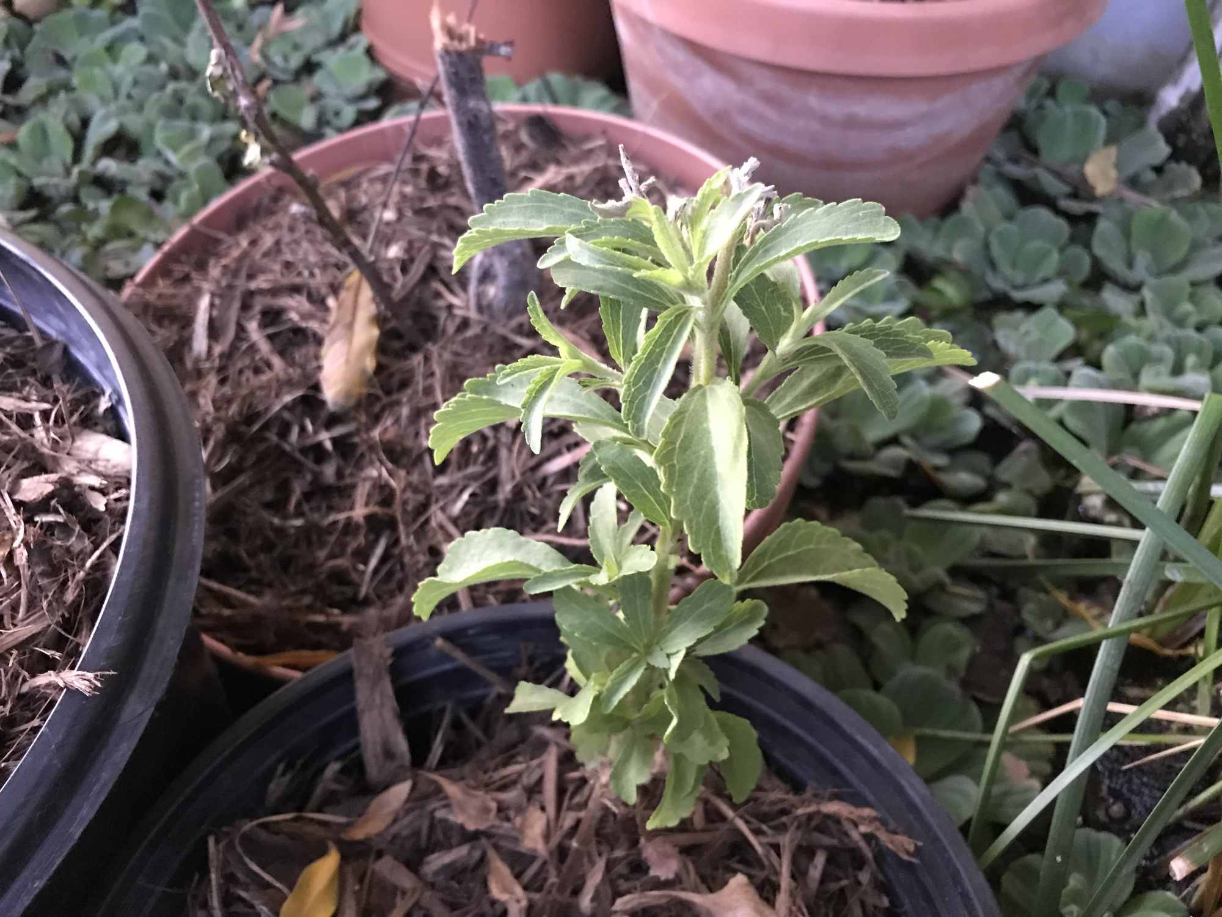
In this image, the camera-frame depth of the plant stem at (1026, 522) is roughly 46.8 cm.
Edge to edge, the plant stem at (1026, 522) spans 0.4 cm.
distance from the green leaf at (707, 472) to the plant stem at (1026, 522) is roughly 24.1 cm
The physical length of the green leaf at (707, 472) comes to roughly 4.7 cm.
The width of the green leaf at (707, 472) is 2.0 cm.
